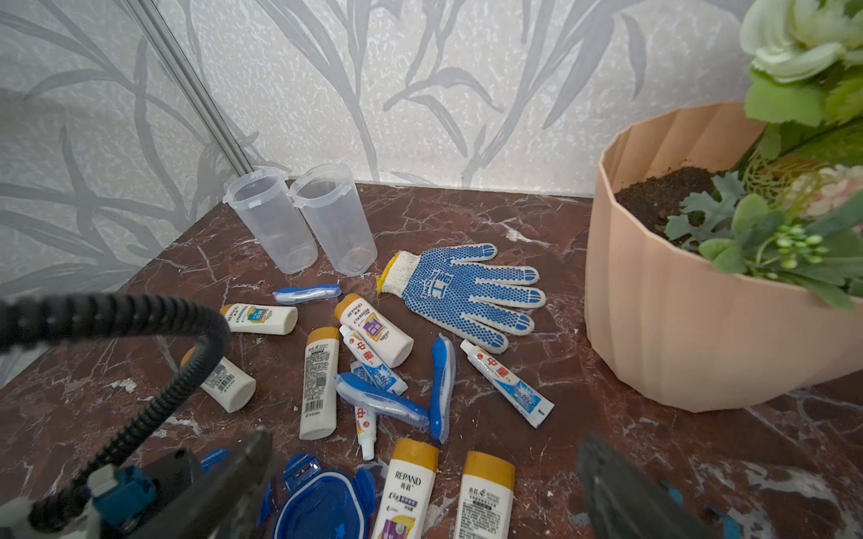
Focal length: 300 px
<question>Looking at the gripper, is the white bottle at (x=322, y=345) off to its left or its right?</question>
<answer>left</answer>
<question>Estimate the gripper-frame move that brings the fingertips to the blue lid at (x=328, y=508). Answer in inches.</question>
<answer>left by 3.4, down by 8.6, forward by 3.7</answer>
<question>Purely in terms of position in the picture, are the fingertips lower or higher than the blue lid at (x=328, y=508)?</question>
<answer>Higher</answer>
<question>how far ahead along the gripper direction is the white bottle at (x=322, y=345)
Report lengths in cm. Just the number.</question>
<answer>22.9</answer>
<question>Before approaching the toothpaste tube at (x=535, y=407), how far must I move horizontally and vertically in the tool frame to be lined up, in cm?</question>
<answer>right by 10.9, down by 15.4</answer>
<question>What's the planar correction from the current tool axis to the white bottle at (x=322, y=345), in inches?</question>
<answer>left by 4.9, down by 6.0</answer>
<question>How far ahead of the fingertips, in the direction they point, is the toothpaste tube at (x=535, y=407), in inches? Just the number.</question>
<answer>5.8</answer>
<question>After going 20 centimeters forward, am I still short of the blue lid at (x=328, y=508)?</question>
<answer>No</answer>
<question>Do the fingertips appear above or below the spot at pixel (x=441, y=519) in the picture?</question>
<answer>Above</answer>
